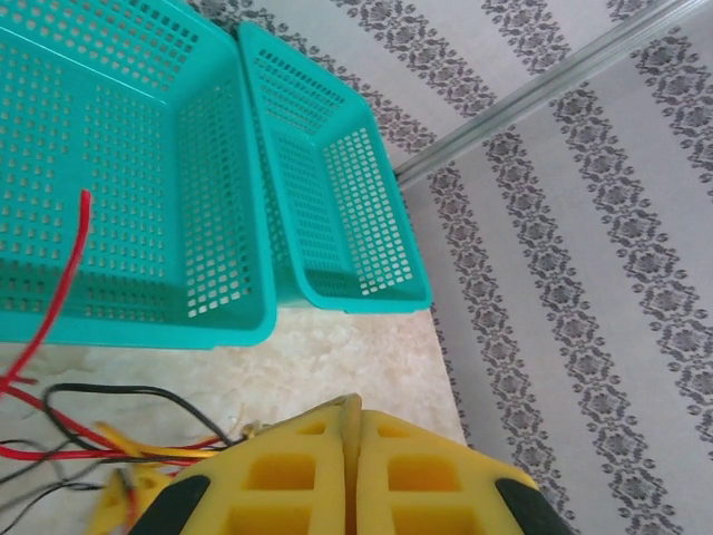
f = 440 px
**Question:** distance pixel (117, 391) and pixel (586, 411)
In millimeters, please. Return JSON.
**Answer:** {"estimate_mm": 656}

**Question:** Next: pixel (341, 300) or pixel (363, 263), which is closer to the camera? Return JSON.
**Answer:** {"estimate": "pixel (341, 300)"}

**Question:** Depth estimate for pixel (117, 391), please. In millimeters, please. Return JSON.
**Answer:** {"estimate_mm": 353}

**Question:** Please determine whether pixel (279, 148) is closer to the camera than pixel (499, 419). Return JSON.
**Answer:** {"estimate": true}

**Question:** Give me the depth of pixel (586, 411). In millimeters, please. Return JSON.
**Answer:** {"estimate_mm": 677}

